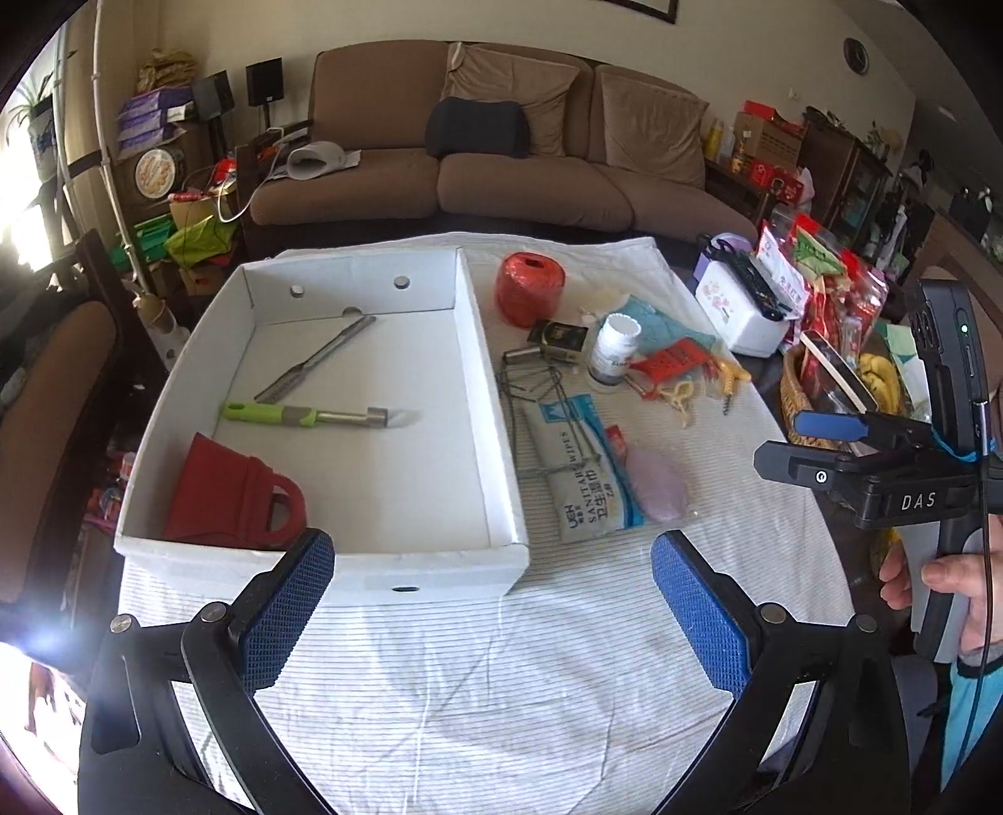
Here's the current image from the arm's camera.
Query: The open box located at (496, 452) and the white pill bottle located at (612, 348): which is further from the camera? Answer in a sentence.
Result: My answer is the white pill bottle.
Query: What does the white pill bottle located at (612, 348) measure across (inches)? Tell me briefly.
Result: Best guess: 2 inches.
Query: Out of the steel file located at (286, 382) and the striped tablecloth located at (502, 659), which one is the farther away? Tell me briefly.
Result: Looks like the steel file.
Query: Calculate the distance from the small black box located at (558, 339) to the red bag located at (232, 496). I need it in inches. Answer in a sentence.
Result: My estimate is 16 inches.
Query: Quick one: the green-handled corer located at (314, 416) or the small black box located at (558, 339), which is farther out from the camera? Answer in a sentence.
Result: It's the small black box.
